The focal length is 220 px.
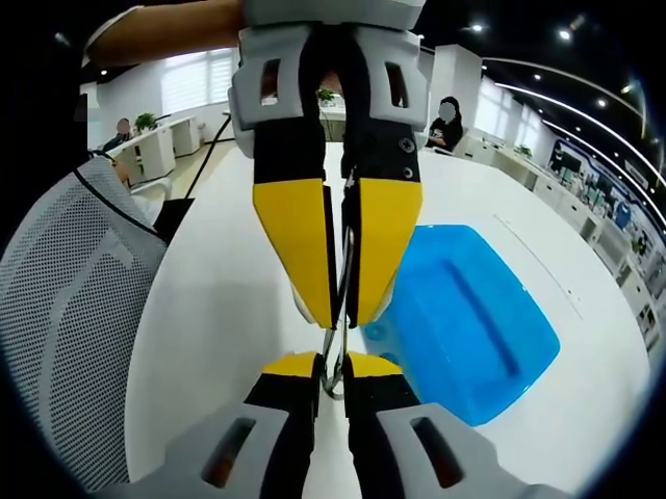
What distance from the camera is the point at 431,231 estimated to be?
7.85 inches

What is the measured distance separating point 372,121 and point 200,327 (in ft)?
0.610

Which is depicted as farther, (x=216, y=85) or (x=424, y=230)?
(x=216, y=85)

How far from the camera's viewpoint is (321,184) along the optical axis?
60 mm

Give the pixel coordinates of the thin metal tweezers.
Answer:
[330,381]

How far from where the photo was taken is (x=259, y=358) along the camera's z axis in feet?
0.465

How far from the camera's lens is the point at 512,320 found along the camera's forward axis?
14.8 centimetres

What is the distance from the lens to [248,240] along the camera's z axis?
0.794 ft

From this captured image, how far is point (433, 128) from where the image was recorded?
192.4 cm

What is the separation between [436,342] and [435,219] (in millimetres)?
251

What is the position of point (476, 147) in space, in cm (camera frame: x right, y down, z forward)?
(205.2, -156.7, 245.5)

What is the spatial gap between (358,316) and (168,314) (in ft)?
0.605

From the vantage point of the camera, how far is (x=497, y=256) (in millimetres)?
172

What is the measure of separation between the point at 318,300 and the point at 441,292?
0.583 feet

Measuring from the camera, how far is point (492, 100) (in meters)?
3.030

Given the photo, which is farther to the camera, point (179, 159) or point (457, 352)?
point (179, 159)

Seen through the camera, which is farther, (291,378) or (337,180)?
(337,180)

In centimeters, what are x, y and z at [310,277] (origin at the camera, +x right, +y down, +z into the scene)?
(-0.7, 0.7, 6.4)
